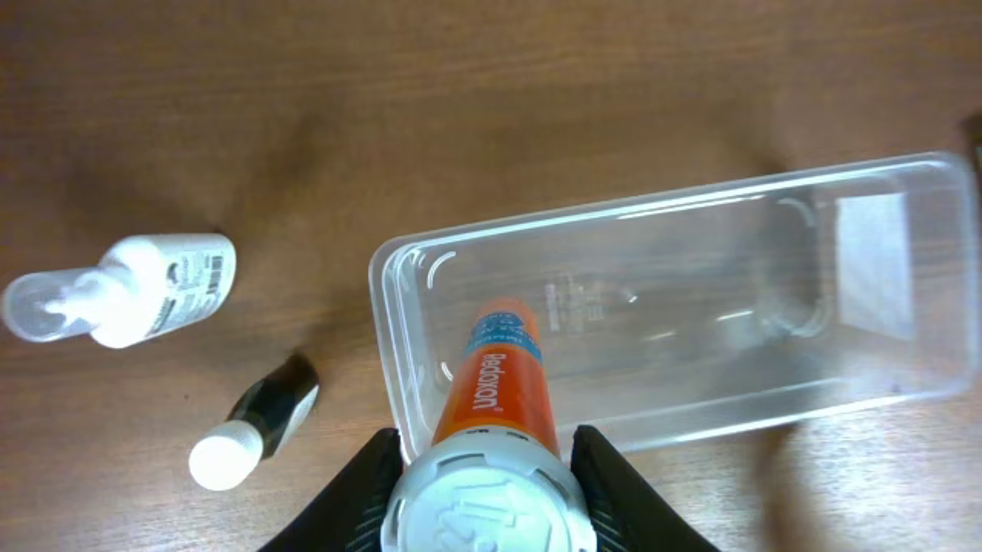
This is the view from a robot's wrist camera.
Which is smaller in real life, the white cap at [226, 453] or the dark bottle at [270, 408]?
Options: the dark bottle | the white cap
the white cap
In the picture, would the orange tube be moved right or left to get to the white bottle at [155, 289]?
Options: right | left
left
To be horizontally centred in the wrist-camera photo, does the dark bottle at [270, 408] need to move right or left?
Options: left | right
right
